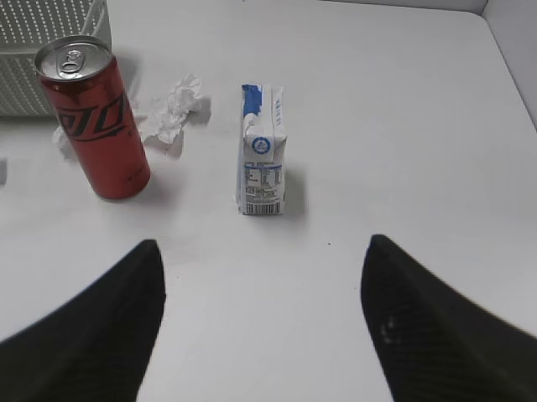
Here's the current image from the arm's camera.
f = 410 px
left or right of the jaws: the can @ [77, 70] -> It's left for the can @ [77, 70].
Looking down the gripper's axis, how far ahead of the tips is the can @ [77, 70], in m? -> 0.200m.
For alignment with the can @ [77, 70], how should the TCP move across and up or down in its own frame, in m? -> Move 0.127m to the left and 0.027m up.
